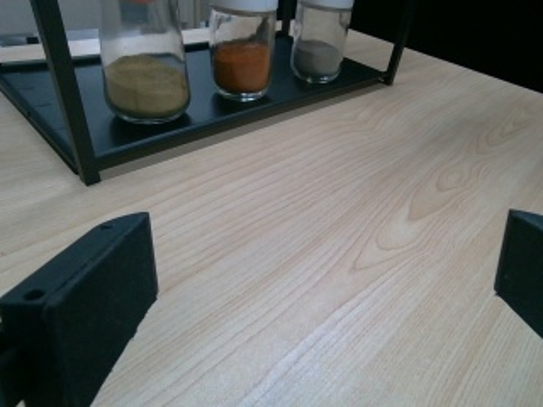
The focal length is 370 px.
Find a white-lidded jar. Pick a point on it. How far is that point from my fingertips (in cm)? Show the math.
Where the fingertips would meet: at (320, 224), depth ≈ 11.2 cm
White-lidded jar: at (323, 17), depth ≈ 38.4 cm
Ahead = object depth − fingertip depth = 38.4 − 11.2 = 27.2 cm
Right of the fingertips ≈ 2.9 cm
Down from the fingertips ≈ -20.1 cm
Distance = √(ahead² + right² + down²) = √(27.2² + 2.9² + (-20.1)²) = 33.9 cm
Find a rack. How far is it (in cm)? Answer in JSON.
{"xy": [75, 105], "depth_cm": 21.9}
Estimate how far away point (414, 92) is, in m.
0.490
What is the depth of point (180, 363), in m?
0.157
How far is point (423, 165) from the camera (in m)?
0.334
